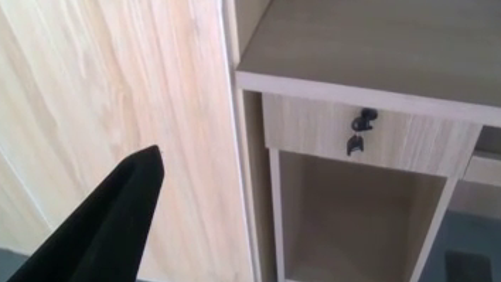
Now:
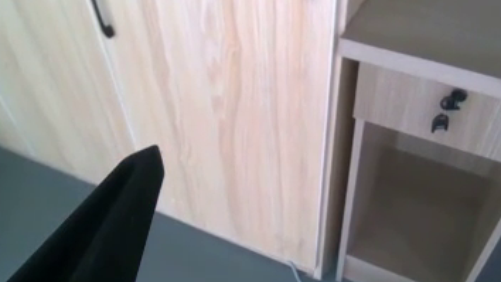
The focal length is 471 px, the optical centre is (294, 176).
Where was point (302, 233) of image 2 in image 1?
[235, 266]
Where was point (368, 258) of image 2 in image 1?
[309, 279]
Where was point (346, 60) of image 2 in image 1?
[246, 92]
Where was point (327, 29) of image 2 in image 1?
[220, 62]
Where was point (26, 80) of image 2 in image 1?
out of view
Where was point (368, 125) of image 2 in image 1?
[283, 153]
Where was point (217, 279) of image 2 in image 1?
out of view
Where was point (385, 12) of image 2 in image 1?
[281, 34]
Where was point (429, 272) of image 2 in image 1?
out of view
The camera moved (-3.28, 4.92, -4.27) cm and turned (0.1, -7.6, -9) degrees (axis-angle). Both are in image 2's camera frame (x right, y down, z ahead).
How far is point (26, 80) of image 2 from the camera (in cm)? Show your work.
Match in image 1: out of view, so can't triangulate
Depth ≈ 93.7 cm
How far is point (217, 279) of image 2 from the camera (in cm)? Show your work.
Match in image 1: out of view, so can't triangulate
Depth ≈ 103.9 cm
